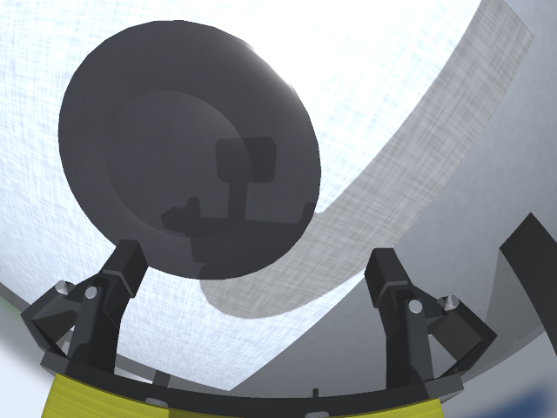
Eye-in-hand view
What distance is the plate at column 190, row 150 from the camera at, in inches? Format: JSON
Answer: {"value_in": 8.2}
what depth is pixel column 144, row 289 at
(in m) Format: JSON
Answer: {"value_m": 0.345}
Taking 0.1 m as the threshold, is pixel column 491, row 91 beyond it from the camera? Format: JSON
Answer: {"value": true}
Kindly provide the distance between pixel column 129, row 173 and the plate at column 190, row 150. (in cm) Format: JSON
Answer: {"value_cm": 7.4}
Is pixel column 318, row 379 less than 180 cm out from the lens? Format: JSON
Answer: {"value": false}
